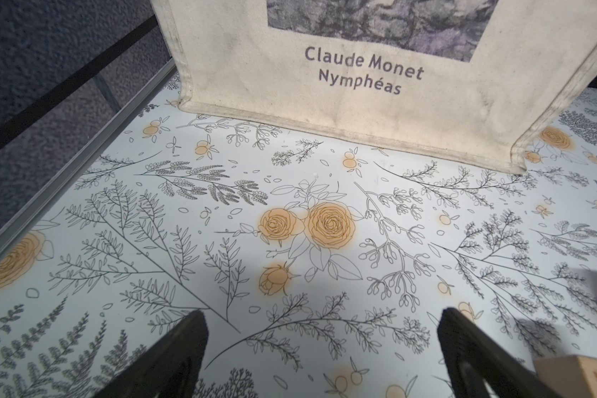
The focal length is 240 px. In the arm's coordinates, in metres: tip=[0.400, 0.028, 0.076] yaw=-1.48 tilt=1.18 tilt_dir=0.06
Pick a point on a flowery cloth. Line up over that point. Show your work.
Flowery cloth: pixel (322, 241)
Going straight down, the gripper lands at: (312, 346)
Gap right in the picture ~ 0.007 m
Gap up in the picture ~ 0.063 m
Picture right, in the arm's axes = (cos(yaw), sin(yaw)) = (cos(-1.48), sin(-1.48)) = (0.091, -0.996)
Picture up, in the arm's axes = (-sin(yaw), cos(yaw)) = (0.996, 0.091)
Move = gap right * picture right + gap up * picture up = 0.007 * (0.091, -0.996) + 0.063 * (0.996, 0.091) = (0.063, -0.001) m
New position = tip + move = (0.400, 0.028) + (0.063, -0.001) = (0.463, 0.027) m
Distance to move = sqrt(0.063**2 + (-0.001)**2) = 0.063 m
Lined up already (within 0.02 m)? 0.063 >= 0.02, so no
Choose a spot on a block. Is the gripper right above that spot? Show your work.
Block: pixel (578, 376)
Going straight down, the gripper lands at: (312, 346)
Gap right in the picture ~ 0.136 m
Gap up in the picture ~ -0.014 m
Picture right, in the arm's axes = (cos(yaw), sin(yaw)) = (cos(-1.48), sin(-1.48)) = (0.091, -0.996)
Picture up, in the arm's axes = (-sin(yaw), cos(yaw)) = (0.996, 0.091)
Move = gap right * picture right + gap up * picture up = 0.136 * (0.091, -0.996) + (-0.014) * (0.996, 0.091) = (-0.002, -0.137) m
New position = tip + move = (0.400, 0.028) + (-0.002, -0.137) = (0.398, -0.109) m
Distance to move = sqrt((-0.002)**2 + (-0.137)**2) = 0.137 m
Lined up (within 0.02 m)? 0.137 >= 0.02, so no
